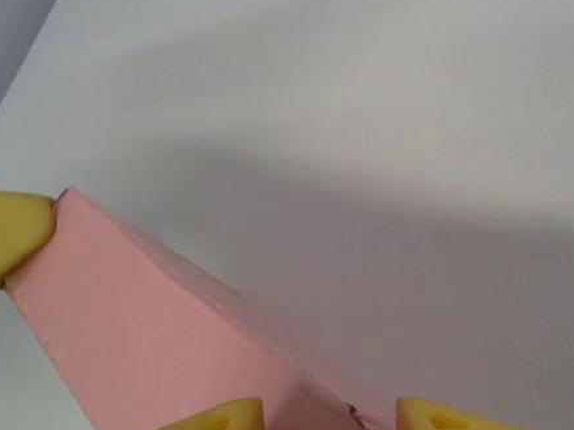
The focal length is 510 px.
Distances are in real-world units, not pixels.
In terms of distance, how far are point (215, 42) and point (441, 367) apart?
28.9cm

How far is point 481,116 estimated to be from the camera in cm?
21.5

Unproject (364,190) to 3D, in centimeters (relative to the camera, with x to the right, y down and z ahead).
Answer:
(3.6, -1.1, 23.6)

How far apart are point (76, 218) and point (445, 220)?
137 millimetres

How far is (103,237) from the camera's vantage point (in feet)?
0.523

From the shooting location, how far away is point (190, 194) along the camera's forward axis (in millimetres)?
314

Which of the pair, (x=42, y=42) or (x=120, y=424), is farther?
(x=42, y=42)

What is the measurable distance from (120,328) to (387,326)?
0.345 feet

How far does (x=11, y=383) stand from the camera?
34.0cm

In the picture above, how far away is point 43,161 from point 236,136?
23.8 cm

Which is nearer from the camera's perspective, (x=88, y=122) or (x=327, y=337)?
(x=327, y=337)

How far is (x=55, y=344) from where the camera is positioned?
15.1cm

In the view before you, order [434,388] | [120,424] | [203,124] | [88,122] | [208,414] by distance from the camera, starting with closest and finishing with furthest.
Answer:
[208,414]
[120,424]
[434,388]
[203,124]
[88,122]

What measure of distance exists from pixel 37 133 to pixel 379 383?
435 millimetres

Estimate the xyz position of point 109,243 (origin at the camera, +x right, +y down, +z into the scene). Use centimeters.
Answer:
(-5.3, 0.9, 15.6)

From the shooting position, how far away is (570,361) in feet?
0.507

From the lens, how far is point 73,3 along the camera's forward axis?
0.613 metres

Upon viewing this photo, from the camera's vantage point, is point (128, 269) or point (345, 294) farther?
point (345, 294)

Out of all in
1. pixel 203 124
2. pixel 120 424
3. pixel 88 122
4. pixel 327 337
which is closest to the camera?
pixel 120 424

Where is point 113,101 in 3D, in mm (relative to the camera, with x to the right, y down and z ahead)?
(-143, -94, 435)

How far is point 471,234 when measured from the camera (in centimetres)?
19.4

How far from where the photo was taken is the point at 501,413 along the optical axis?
0.526 ft

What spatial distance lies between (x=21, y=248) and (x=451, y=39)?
0.672 ft
